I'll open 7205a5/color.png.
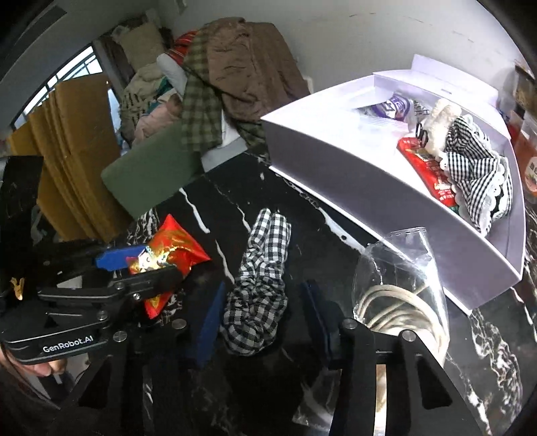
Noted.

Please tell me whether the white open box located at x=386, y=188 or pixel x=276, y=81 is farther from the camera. pixel x=276, y=81
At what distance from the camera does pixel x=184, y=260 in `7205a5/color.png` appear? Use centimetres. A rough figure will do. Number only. 14
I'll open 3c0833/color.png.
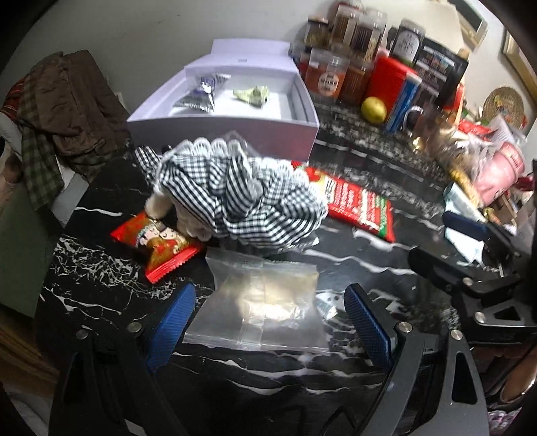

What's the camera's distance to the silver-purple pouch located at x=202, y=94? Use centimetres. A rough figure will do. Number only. 26
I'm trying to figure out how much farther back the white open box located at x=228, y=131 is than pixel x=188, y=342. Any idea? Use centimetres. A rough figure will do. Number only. 7
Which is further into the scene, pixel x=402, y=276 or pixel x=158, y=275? pixel x=402, y=276
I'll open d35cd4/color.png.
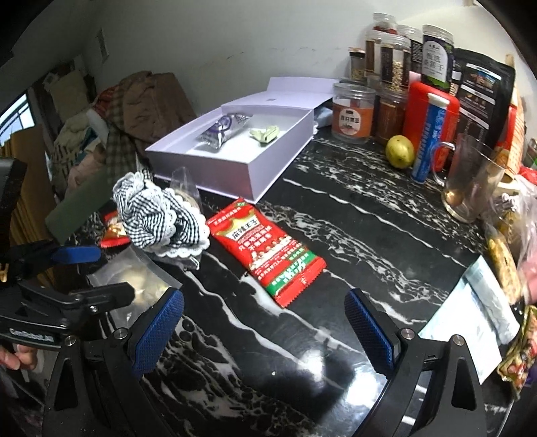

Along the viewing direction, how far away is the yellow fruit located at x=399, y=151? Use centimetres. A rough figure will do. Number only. 26
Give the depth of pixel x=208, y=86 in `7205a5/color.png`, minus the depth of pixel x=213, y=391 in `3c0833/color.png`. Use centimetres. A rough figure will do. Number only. 40
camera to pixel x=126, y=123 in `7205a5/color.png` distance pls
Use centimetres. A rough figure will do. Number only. 141
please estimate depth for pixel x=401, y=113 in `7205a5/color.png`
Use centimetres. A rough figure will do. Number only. 16
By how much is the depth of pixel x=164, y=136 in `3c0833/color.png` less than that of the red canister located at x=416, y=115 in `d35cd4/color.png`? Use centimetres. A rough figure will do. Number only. 3
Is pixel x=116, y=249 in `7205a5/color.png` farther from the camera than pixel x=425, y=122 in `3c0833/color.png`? Nope
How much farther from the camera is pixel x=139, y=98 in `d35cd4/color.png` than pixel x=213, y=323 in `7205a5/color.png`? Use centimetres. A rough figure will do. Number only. 52
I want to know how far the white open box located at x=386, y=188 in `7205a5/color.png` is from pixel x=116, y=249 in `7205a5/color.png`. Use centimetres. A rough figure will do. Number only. 20
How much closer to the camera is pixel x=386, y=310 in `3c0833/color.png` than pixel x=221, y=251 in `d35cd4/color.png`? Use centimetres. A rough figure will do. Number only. 5
